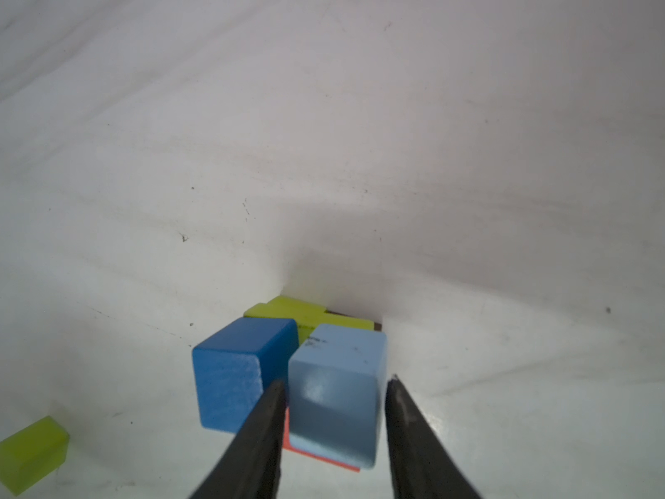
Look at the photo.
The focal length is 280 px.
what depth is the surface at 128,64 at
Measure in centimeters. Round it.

It's 17 centimeters away.

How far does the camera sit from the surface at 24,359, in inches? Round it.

Looks like 10 inches.

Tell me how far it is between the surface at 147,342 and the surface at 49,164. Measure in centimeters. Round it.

Close to 15 centimeters.

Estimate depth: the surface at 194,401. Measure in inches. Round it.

Somewhere near 8 inches.

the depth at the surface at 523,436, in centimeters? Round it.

It's 13 centimeters away.

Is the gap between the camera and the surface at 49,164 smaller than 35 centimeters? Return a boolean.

true

